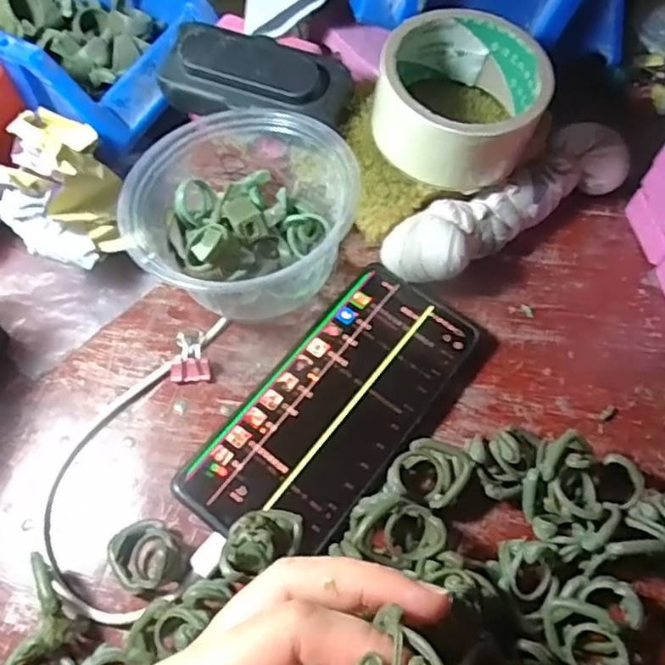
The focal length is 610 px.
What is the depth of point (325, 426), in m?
0.300
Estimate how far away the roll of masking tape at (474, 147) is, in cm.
33.1
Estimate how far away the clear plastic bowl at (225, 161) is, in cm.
32.4
